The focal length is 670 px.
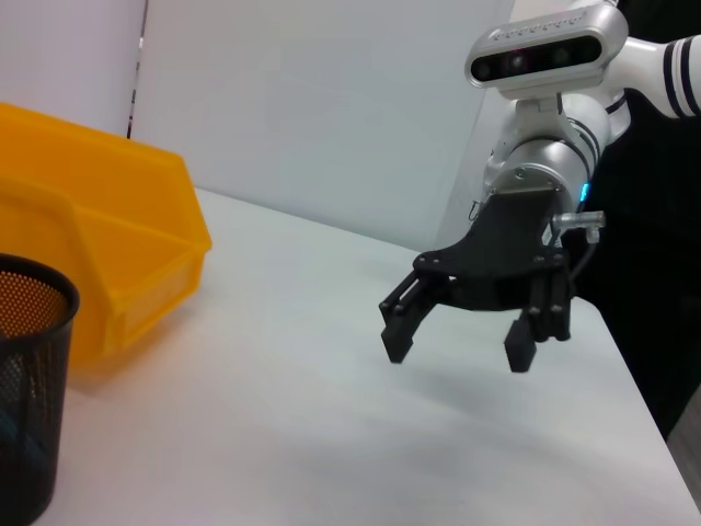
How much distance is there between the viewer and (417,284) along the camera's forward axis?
0.37m

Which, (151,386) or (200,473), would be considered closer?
(200,473)

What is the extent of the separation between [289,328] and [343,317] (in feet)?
0.20

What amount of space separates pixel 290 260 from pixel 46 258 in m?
0.33

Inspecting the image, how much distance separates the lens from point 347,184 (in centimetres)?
81.6

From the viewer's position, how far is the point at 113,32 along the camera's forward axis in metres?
0.73

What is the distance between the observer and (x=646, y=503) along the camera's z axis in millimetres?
439

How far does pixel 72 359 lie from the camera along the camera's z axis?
0.39 m

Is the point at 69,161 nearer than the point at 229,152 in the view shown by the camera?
Yes

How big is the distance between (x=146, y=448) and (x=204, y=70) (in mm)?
543

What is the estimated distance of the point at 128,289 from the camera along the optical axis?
0.40 m

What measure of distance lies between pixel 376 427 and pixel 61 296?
222 millimetres

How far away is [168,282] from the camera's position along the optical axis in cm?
44.9

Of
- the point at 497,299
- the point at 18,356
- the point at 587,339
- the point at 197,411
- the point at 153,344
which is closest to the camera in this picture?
the point at 18,356

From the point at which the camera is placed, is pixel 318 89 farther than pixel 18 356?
Yes

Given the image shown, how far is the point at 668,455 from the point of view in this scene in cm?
50.3

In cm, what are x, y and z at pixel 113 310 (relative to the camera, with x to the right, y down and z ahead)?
(-12.9, 2.5, 37.7)

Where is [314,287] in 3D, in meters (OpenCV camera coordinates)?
(-0.027, 0.021, 0.632)

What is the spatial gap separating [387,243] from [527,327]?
49.3 centimetres

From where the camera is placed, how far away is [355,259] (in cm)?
73.3

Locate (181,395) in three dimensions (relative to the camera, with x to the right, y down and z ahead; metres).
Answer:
(-0.102, 0.082, 0.424)

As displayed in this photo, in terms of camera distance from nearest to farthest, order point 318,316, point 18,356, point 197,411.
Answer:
point 18,356 < point 197,411 < point 318,316

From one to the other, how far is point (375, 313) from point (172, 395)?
0.771 ft
